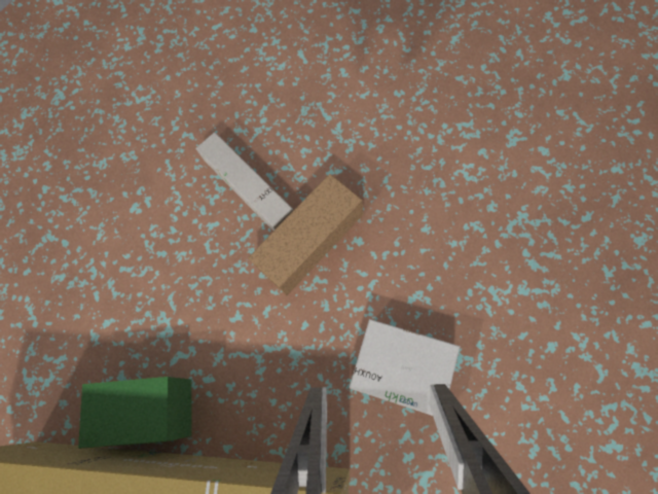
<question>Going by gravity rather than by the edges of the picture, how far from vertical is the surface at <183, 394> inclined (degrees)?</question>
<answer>0 deg</answer>
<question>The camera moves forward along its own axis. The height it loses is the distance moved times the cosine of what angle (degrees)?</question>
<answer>18 deg</answer>
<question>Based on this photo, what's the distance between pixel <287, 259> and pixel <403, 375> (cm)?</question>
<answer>12 cm</answer>
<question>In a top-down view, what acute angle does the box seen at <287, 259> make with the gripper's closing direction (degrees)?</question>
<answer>46 deg</answer>
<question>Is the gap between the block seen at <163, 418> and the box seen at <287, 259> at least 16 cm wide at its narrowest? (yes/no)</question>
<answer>no</answer>
